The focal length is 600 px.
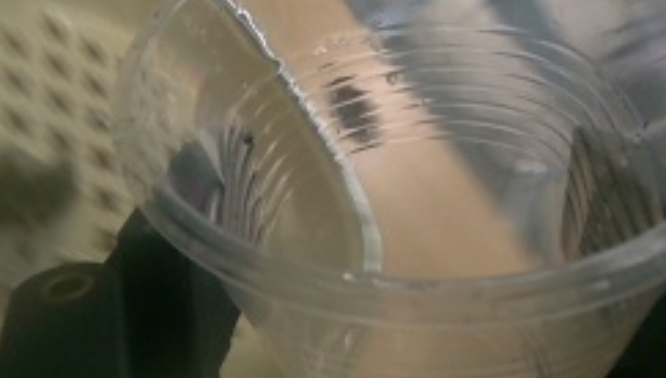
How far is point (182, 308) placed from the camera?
0.250ft

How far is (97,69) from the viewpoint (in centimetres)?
16.8

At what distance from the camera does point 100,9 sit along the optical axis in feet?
0.564

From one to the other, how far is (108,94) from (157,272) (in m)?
0.109

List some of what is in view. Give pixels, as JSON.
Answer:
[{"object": "clear plastic cup", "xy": [464, 168]}]

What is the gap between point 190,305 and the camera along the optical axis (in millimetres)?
76

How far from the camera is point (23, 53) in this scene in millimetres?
154

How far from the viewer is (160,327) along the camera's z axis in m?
0.077

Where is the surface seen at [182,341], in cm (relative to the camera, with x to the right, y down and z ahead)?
(-1.9, 1.9, 7.8)

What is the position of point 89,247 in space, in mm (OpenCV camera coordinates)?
(-59, 14, 150)

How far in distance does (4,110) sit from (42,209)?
0.086ft

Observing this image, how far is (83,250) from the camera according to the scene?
0.148 metres

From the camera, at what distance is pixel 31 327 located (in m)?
0.065
